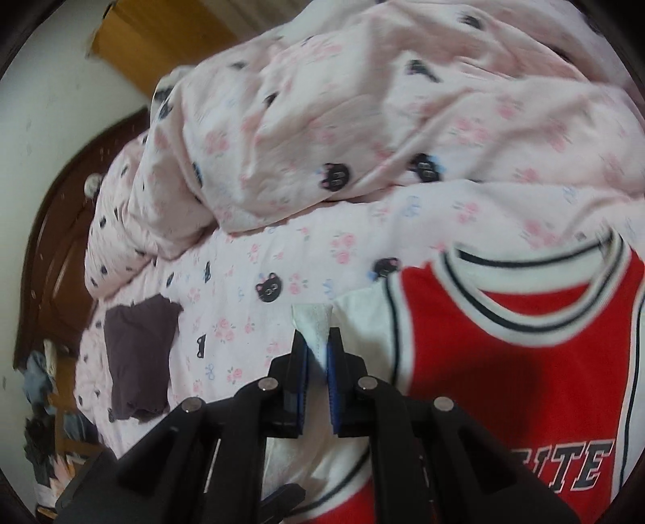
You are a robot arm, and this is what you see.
[INFO] the surface at (263,302) depth: 0.25 meters
[INFO] measured depth of the surface at (509,276): 0.13 meters
[INFO] the surface at (506,208) depth estimate: 0.13 meters
